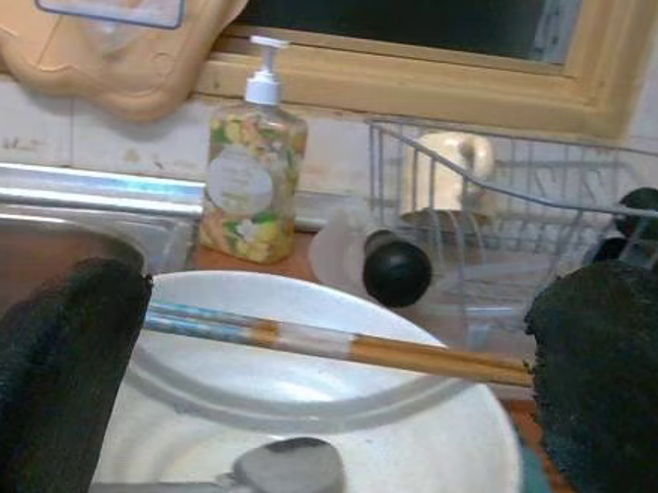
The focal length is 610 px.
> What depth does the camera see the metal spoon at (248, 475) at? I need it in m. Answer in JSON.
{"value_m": 0.228}
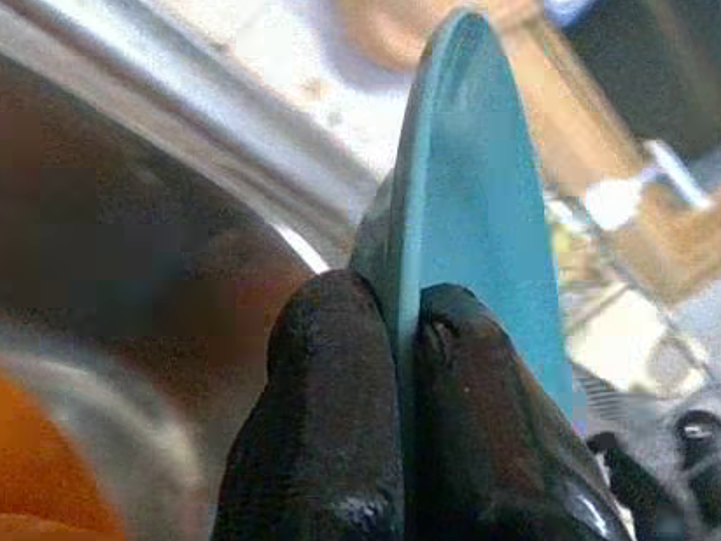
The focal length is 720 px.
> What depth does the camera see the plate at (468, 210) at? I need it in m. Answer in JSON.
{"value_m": 0.207}
